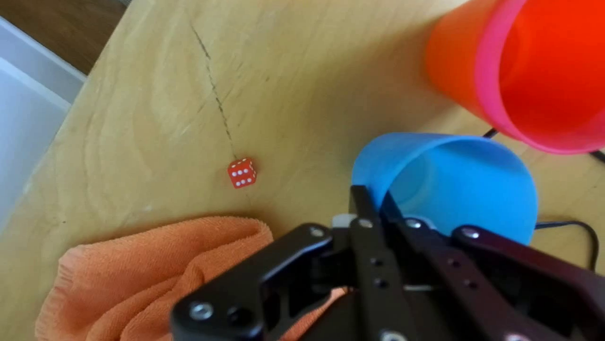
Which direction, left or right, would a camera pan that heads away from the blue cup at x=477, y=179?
left

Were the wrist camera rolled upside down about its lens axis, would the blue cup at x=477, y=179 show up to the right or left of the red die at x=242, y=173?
left

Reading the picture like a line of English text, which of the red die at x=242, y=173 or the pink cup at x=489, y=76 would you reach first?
the red die

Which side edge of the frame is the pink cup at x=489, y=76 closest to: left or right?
right

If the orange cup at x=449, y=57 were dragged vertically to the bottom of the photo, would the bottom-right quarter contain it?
yes

